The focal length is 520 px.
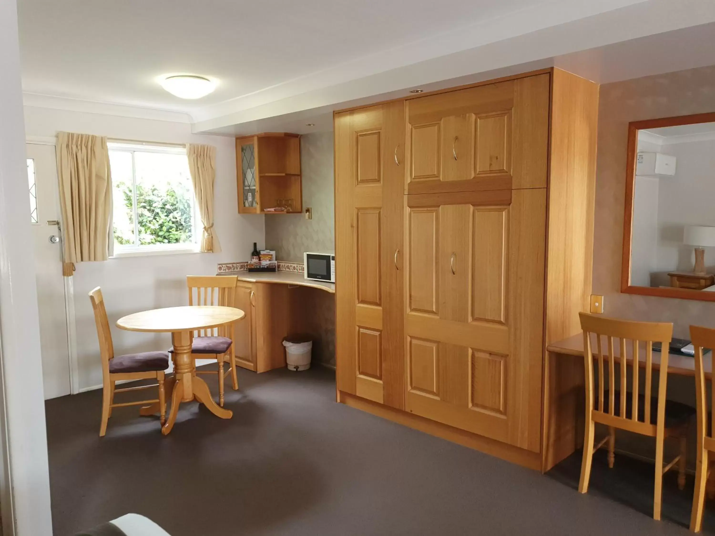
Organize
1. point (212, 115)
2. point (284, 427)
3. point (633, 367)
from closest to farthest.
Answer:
point (633, 367), point (284, 427), point (212, 115)

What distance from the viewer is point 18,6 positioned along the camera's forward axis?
250 centimetres

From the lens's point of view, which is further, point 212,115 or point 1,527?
point 212,115

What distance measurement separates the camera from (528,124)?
2.93 m

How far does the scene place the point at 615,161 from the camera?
126 inches

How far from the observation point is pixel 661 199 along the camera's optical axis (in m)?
3.04

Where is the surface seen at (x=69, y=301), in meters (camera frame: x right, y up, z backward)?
(-2.45, -0.29, -4.46)

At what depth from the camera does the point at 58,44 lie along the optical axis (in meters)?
3.09

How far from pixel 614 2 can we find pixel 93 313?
4251mm

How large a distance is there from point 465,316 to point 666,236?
4.05 ft

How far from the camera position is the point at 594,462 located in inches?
127

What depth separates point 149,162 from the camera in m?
4.98

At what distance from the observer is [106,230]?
456 cm

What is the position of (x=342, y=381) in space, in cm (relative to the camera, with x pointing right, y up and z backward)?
(-12, -91, -418)

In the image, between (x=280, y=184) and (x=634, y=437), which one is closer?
(x=634, y=437)

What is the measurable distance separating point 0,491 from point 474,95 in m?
2.95

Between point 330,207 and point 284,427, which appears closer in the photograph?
point 284,427

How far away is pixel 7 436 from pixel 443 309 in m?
2.44

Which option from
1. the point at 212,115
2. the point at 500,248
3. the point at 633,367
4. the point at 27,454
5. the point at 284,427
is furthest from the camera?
the point at 212,115

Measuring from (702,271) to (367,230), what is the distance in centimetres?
210

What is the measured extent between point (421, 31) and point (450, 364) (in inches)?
80.7

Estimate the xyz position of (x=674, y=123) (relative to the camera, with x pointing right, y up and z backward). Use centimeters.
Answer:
(177, 81, -294)

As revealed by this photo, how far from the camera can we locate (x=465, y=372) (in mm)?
3344
